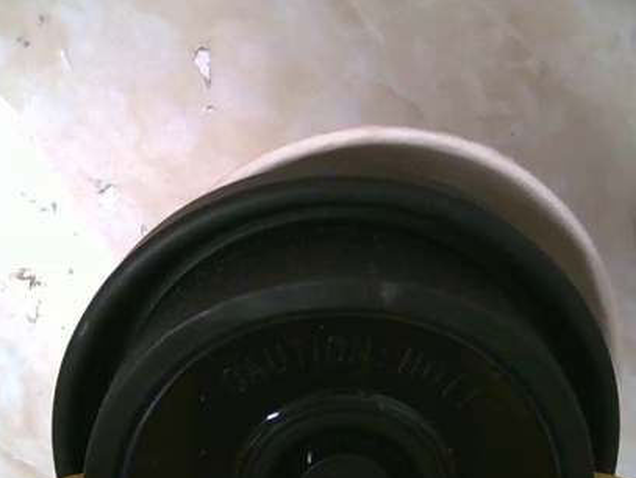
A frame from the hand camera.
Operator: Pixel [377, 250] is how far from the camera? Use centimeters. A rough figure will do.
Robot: 8 cm
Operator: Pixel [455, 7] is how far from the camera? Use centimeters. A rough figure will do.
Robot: 20 cm
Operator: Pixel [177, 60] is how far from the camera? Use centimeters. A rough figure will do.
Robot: 20 cm
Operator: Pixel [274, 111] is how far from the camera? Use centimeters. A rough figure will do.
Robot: 20 cm
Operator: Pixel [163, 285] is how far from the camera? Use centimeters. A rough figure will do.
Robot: 9 cm
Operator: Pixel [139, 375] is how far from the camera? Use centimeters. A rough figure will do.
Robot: 8 cm
